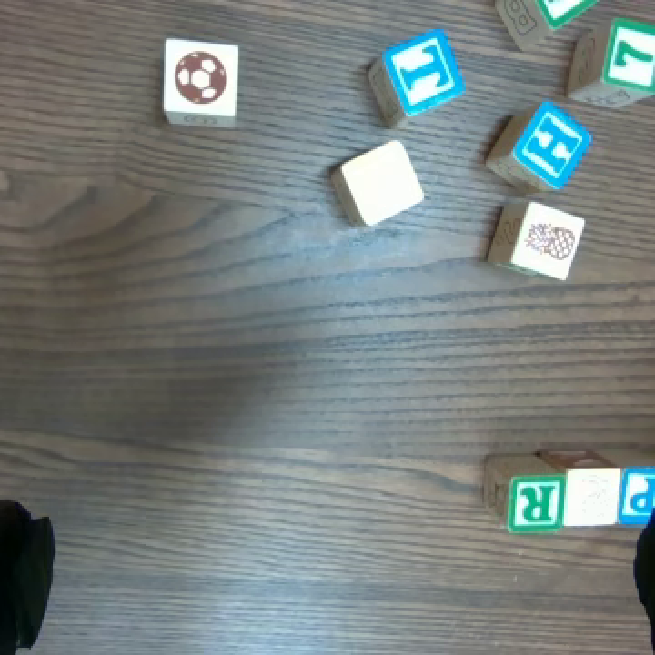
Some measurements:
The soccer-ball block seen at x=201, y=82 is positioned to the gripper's left.
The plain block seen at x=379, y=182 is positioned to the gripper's right.
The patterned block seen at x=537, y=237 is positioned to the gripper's right.
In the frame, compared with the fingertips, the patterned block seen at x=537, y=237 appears higher.
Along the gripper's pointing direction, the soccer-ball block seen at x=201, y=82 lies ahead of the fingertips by 7.8 inches.
